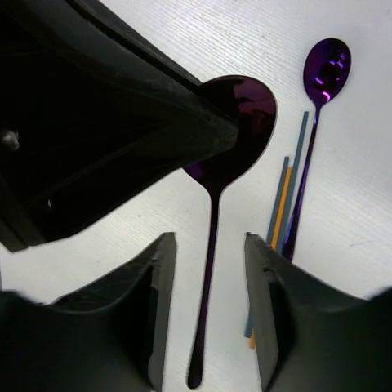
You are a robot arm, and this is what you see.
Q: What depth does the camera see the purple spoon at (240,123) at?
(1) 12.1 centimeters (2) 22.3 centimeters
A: 1
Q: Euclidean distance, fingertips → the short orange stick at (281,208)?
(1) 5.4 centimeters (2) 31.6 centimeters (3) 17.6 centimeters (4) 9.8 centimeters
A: 3
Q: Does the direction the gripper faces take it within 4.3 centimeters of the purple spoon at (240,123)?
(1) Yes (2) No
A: 2
